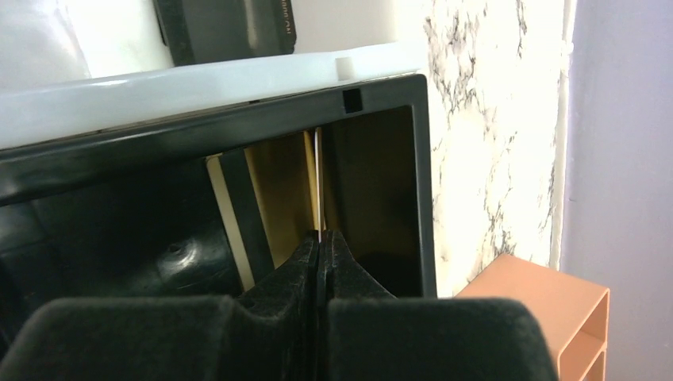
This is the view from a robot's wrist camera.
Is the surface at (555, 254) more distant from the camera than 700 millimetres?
no
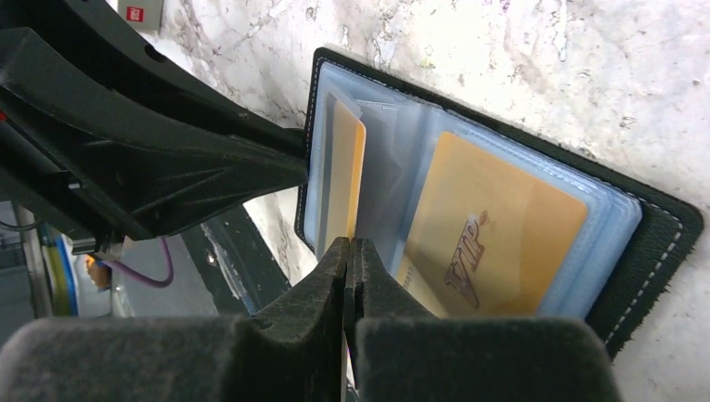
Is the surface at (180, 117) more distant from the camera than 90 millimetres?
yes
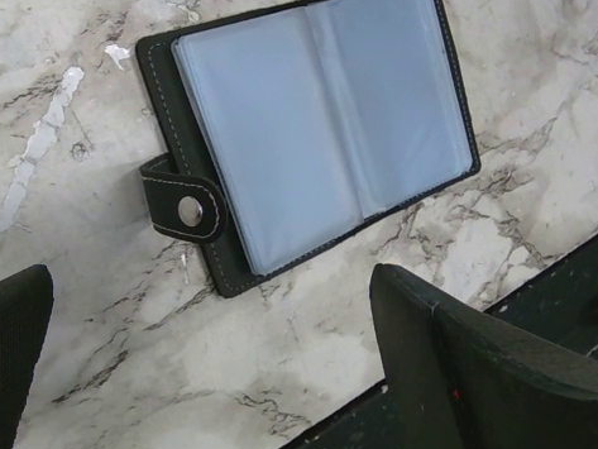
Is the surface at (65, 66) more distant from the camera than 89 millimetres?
yes
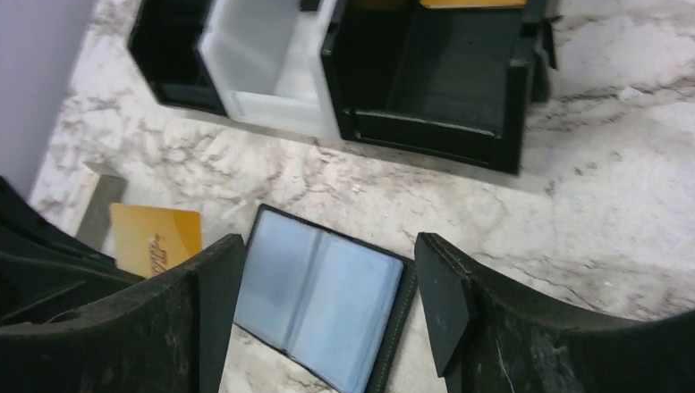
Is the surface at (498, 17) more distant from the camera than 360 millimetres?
no
